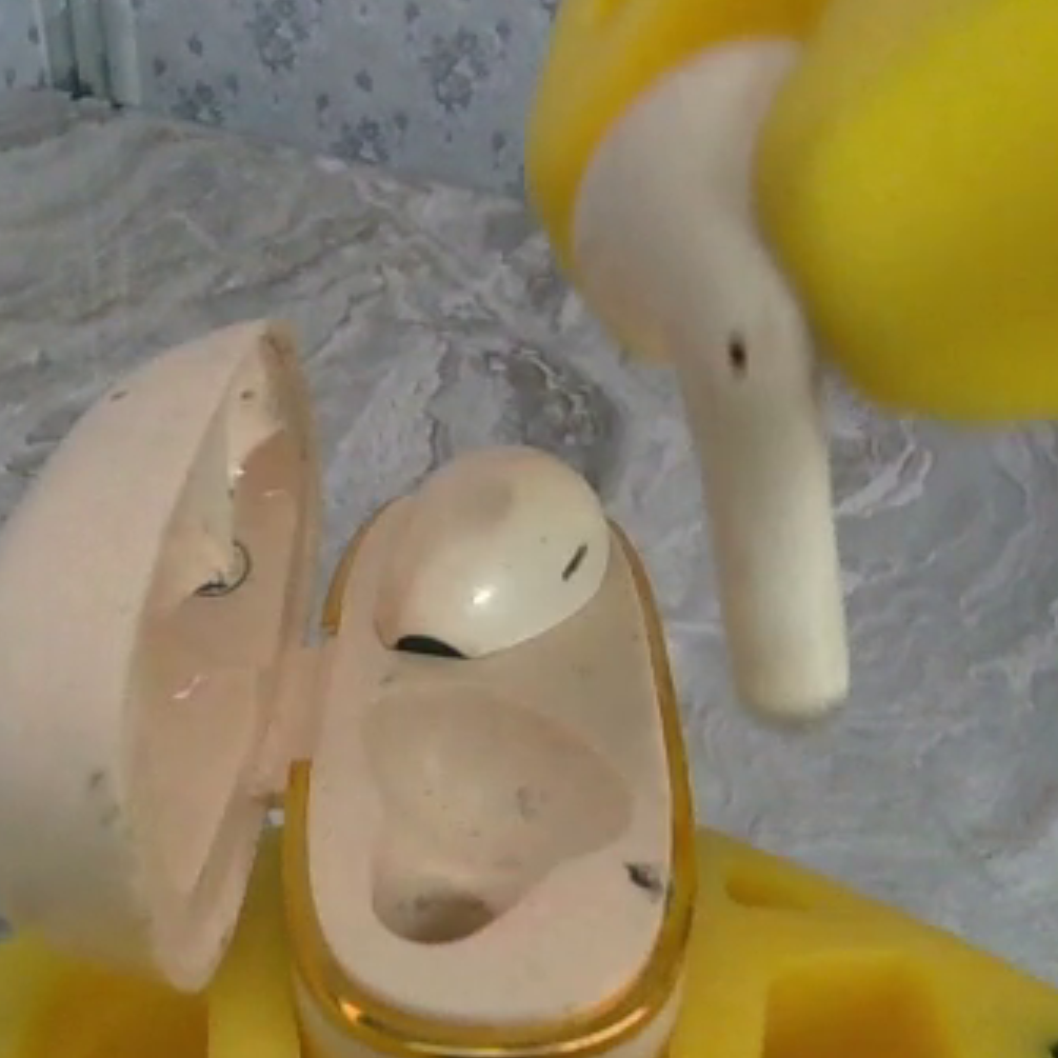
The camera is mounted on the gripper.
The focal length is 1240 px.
From the camera's view, which side of the lid should you push, left or right, to slide it away from the earbud @ <500, 554>?
A: left
B: right
=> B
Cropping steadily from the right border, which object starts losing pixels first: the earbud @ <500, 554> or the lid?
A: the lid
B: the earbud
=> B
